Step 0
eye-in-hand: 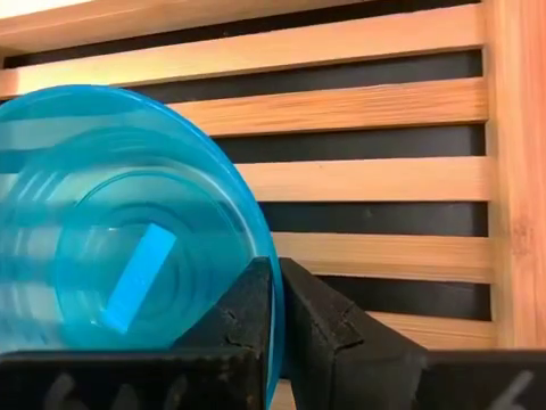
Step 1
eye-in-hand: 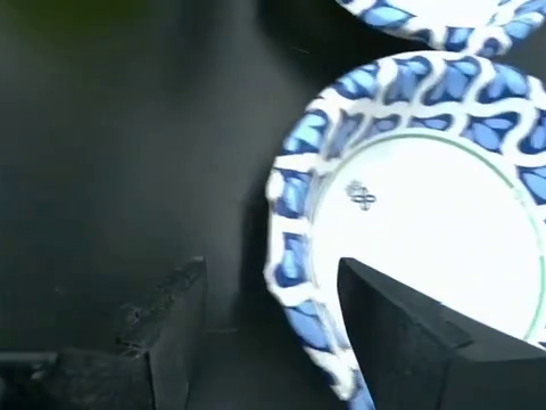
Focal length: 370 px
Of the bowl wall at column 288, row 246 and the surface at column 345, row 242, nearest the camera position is the bowl wall at column 288, row 246.
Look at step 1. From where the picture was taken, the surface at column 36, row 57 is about 7.1 in away.
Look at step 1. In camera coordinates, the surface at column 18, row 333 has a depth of 6.0 in.
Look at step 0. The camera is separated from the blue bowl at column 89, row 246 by 5.3 in.
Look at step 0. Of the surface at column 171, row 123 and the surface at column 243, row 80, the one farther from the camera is the surface at column 243, row 80.
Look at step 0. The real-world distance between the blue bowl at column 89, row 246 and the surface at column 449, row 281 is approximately 5.0 in.
